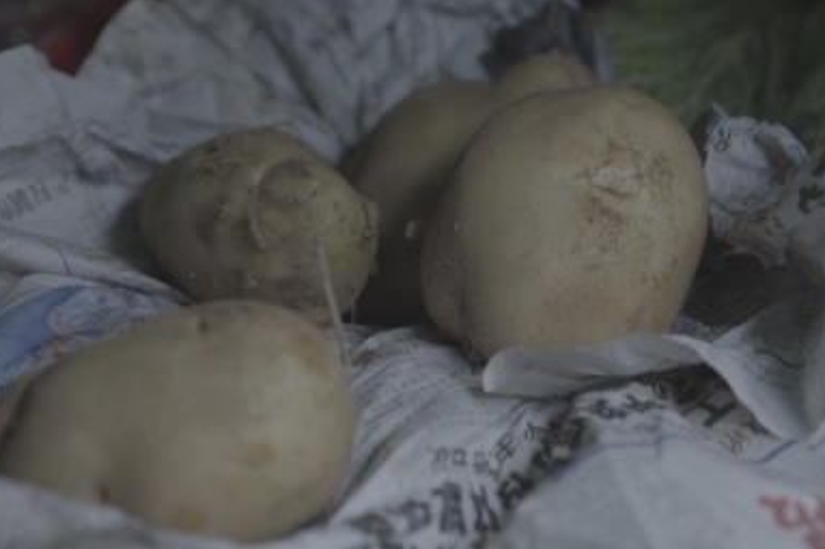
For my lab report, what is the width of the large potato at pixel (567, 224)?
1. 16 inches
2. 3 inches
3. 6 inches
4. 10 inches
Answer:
2.
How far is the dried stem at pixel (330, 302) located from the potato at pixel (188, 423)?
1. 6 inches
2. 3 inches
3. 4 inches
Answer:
2.
